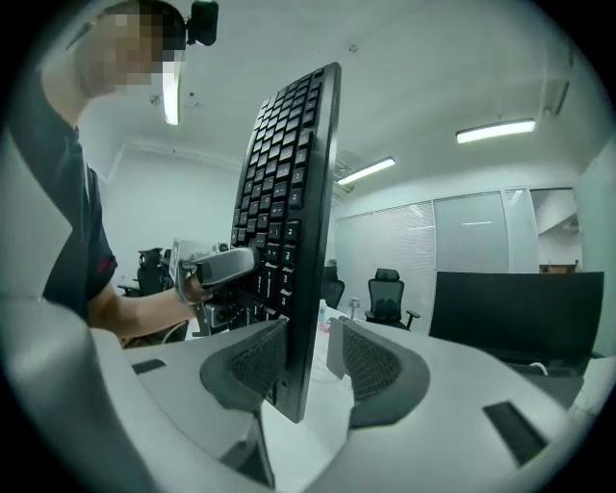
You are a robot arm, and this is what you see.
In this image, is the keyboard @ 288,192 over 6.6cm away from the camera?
Yes
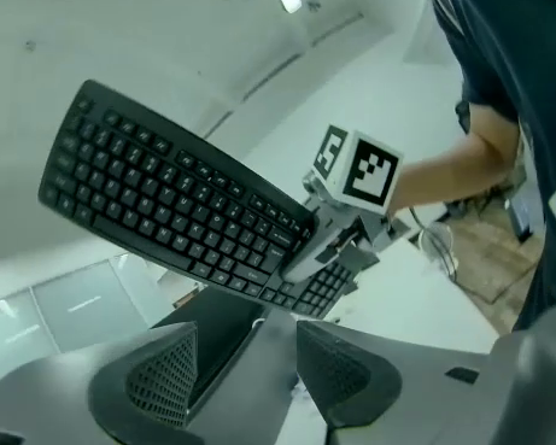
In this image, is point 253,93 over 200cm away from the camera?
Yes
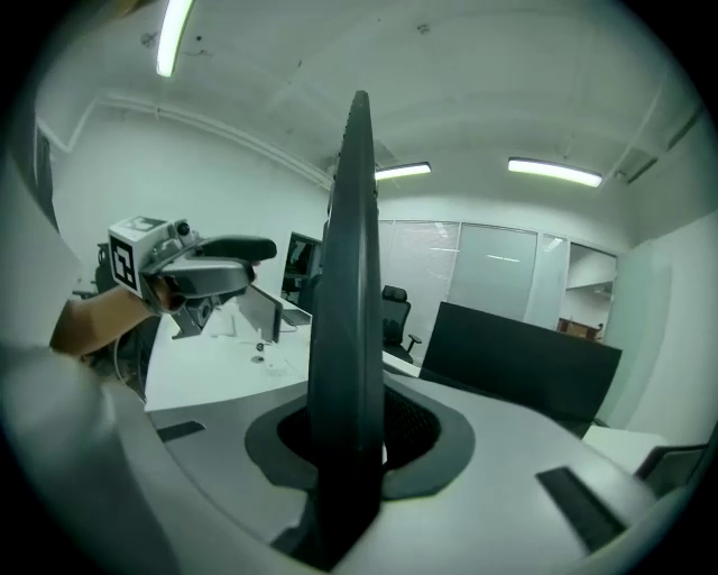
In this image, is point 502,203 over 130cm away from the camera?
Yes
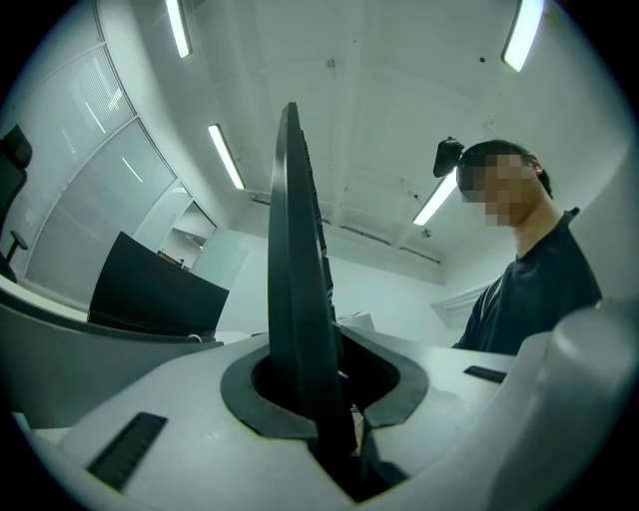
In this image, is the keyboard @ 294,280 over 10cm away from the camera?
No
